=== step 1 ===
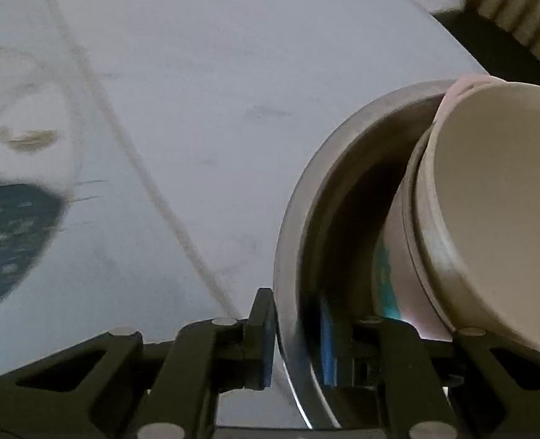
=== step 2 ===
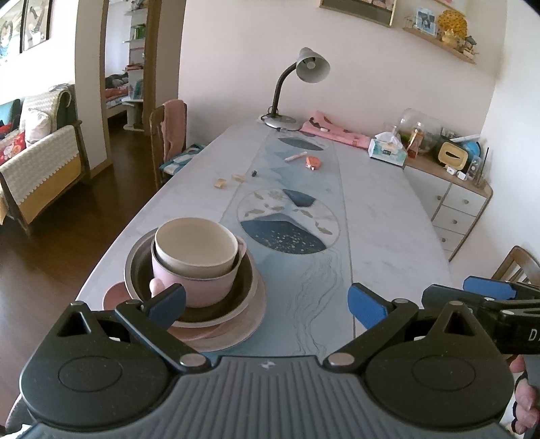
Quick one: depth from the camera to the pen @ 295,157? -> Around 89.2 cm
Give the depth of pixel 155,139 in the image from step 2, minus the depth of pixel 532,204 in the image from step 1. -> 96.8 cm
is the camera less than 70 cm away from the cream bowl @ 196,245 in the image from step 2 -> Yes
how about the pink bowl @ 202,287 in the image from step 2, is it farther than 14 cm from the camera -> Yes
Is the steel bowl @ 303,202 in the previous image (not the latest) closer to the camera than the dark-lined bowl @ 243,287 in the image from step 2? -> Yes
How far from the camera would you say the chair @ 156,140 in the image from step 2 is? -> Around 114.3 cm
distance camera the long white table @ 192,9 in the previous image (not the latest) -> Around 37.4 cm
